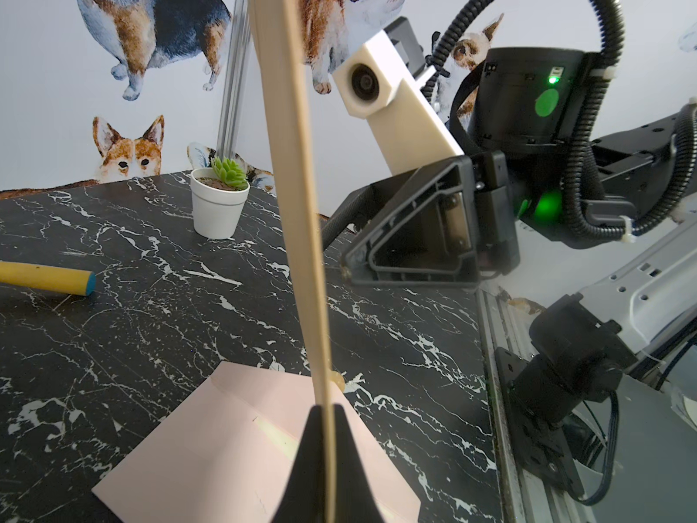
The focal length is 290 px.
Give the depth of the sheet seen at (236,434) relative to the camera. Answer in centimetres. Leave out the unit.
25.0

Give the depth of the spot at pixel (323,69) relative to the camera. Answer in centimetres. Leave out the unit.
65.5

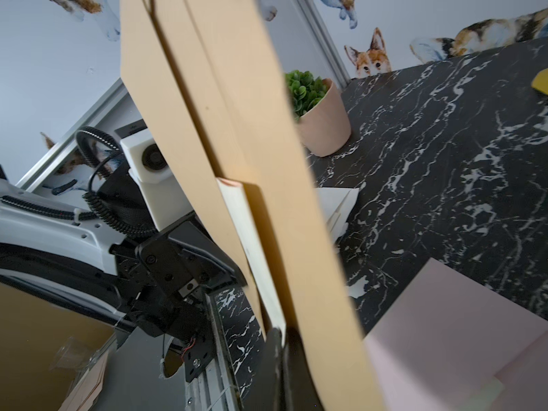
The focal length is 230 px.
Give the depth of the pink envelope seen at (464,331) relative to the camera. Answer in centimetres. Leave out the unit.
20.8

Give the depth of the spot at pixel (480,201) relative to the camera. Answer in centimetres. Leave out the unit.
26.7

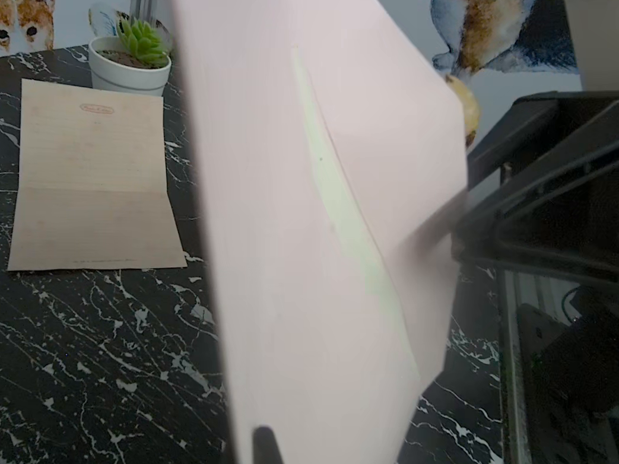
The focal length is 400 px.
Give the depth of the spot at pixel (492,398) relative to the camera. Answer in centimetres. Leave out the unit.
38.4

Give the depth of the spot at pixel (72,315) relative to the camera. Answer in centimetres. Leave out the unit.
26.8

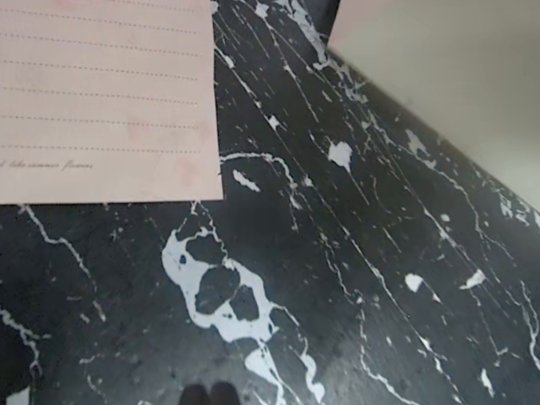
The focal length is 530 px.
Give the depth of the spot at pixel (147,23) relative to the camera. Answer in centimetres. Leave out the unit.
17.5

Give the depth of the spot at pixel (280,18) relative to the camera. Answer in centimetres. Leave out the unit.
20.6

